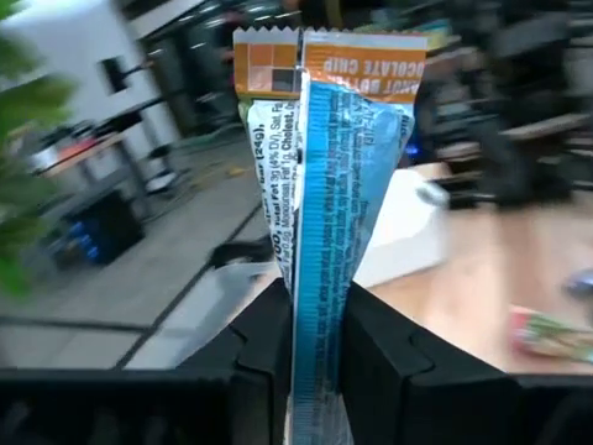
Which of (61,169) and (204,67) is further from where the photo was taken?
(204,67)

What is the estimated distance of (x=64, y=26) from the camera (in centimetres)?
411.3

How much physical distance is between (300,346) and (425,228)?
414 mm

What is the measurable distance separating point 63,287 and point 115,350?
1353 millimetres

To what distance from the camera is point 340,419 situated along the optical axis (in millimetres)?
90

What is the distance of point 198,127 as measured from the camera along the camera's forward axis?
5.002 meters

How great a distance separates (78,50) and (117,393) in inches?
203.17

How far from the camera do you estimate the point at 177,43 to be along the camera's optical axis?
4.552 metres

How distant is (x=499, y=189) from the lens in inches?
21.79

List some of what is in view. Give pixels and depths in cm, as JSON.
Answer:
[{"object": "blue-and-white bar", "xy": [330, 161], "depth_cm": 8.0}]

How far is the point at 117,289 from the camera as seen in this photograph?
265.3 cm

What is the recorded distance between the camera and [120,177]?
379.7 centimetres

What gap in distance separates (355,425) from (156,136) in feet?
16.573

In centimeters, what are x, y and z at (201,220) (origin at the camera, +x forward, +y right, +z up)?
(338.0, -80.9, 1.6)

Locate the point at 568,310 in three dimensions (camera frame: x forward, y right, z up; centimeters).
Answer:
(37.3, 24.8, -8.1)

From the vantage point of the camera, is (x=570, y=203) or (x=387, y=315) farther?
(x=570, y=203)

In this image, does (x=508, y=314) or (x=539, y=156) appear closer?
(x=508, y=314)

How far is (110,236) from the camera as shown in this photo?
10.674 ft
